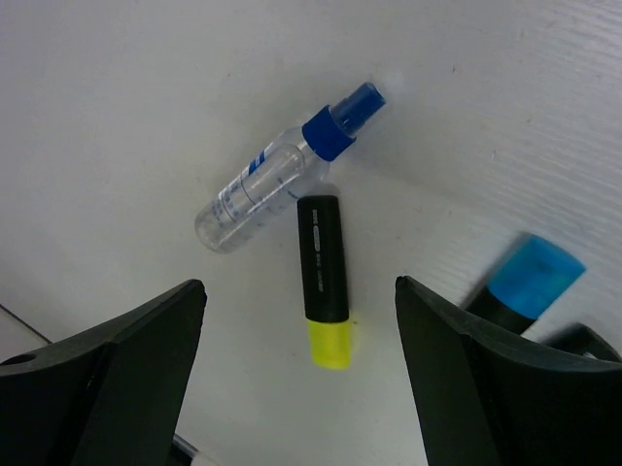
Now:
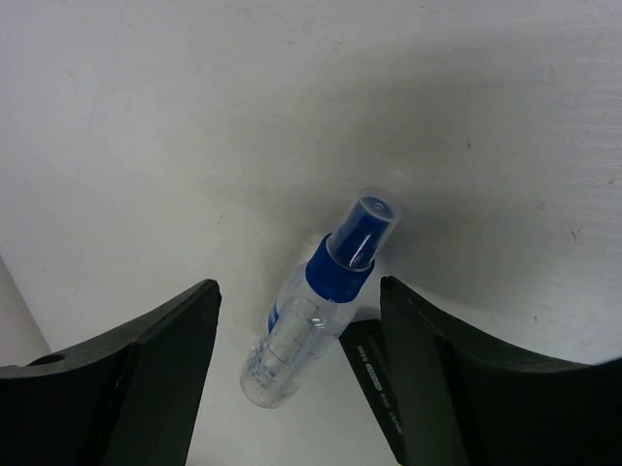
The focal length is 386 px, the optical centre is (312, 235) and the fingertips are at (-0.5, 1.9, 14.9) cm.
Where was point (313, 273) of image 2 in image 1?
[309, 128]
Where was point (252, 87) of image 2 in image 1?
out of view
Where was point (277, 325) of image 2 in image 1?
[260, 168]
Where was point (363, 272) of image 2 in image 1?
[348, 138]
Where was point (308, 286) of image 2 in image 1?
[302, 137]
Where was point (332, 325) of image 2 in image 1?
[306, 178]
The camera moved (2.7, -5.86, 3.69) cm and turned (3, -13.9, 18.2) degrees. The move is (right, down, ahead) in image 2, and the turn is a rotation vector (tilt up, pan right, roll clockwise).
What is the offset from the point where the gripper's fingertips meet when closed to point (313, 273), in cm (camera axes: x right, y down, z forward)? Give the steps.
Same point in image 1: (309, 128)
Lens distortion: small
With the camera's turn undone = (309, 128) rotated by (-3, 13.9, -18.2) degrees = (371, 139)
Shift in y = 139 - 273 = -134 px
Pixels from centre = 139 - 235 = -96 px
Depth = (focal length × move down - pixels from centre × move ahead) / shift = (386 × (-5.86) - (-96) × 3.69) / (-134) = (-2261.96 - (-354.24)) / (-134) = -1907.72 / (-134) = 14.2 cm
Right of the camera = (x - centre x) × depth / focal length = (313 - 312) × 14.2 / 386 = 0.0 cm
Down from the camera = (y - centre y) × depth / focal length = (273 - 235) × 14.2 / 386 = 1.4 cm
Offset = (right, down, depth) - fingertips = (0.0, 1.4, 14.2) - (-0.5, 1.9, 14.9) = (0.5, -0.5, -0.7) cm
Would the fingertips close on that exact spot? yes
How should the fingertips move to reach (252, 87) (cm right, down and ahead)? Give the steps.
Same point in image 1: out of view, so can't triangulate
Depth ≈ 14.7 cm
Right of the camera = (x - centre x) × depth / focal length = (252 - 312) × 14.7 / 386 = -2.3 cm
Down from the camera = (y - centre y) × depth / focal length = (87 - 235) × 14.7 / 386 = -5.6 cm
Offset = (right, down, depth) - fingertips = (-2.3, -5.6, 14.7) - (-0.5, 1.9, 14.9) = (-1.8, -7.5, -0.2) cm
Would the fingertips close on that exact spot? no
